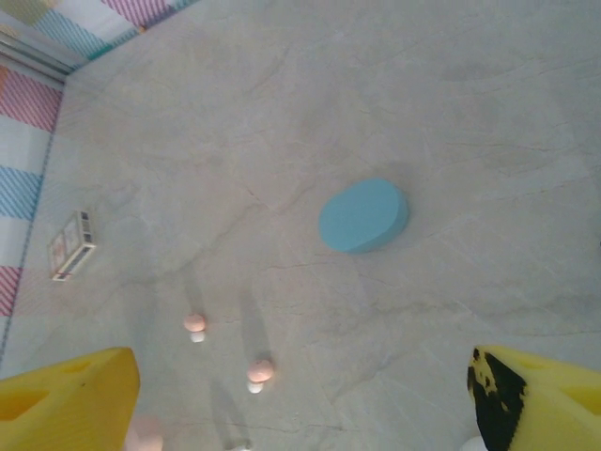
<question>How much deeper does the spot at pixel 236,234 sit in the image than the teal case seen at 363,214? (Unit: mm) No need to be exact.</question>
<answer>99 mm</answer>
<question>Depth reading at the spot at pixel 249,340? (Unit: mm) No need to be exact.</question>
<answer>302 mm</answer>
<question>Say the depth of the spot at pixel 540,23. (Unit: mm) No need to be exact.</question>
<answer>219 mm</answer>
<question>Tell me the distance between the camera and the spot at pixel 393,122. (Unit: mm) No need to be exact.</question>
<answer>264 mm</answer>
